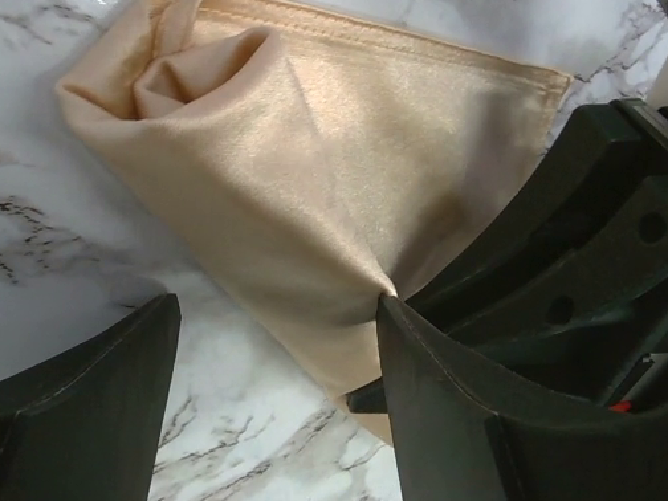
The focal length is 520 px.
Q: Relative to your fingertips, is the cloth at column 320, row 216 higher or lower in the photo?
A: In the photo, the cloth at column 320, row 216 appears higher than the fingertips.
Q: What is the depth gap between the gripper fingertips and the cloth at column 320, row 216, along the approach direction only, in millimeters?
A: That'd be 9 mm.
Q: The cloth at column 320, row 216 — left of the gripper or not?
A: no
